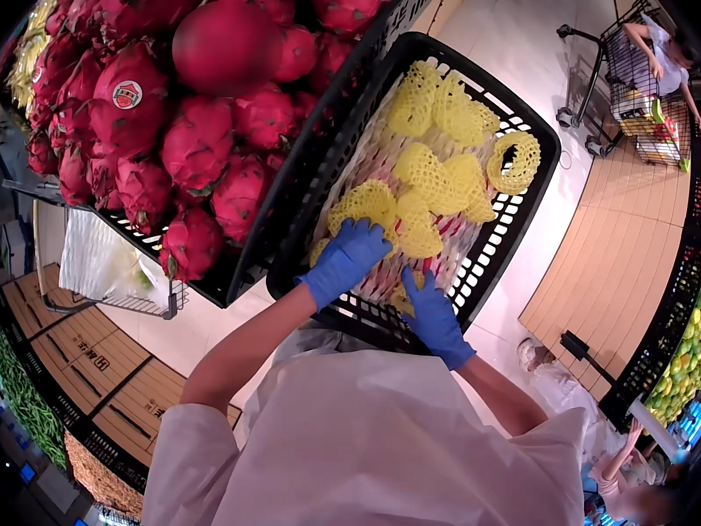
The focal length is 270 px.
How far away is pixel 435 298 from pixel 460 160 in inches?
9.23

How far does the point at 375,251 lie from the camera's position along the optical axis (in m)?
0.401

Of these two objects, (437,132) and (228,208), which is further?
(437,132)

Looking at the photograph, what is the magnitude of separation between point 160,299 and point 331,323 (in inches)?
22.59

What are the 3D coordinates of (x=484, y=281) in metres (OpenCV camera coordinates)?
(0.227, 0.030, 0.415)

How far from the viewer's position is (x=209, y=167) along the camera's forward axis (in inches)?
8.85

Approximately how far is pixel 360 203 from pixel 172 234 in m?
0.305

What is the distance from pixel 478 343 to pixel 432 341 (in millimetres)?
1352

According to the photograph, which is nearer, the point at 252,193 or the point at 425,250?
the point at 252,193

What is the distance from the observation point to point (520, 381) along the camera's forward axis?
1402mm

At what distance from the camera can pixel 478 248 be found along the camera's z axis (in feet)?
1.527

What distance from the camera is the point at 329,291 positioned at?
36.6cm

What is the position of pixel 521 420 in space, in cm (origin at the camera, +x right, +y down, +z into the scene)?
(25.9, 23.6, 29.3)

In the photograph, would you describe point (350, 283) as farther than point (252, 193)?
Yes

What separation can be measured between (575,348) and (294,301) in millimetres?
1235

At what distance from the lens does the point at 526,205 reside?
1.242 ft

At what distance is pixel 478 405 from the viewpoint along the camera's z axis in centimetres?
35.0

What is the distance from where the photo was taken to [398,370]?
0.335 meters

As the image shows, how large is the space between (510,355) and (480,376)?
140.8cm

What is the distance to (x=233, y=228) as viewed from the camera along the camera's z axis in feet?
0.973

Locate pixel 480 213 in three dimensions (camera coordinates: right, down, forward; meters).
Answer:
(0.220, -0.084, 0.413)
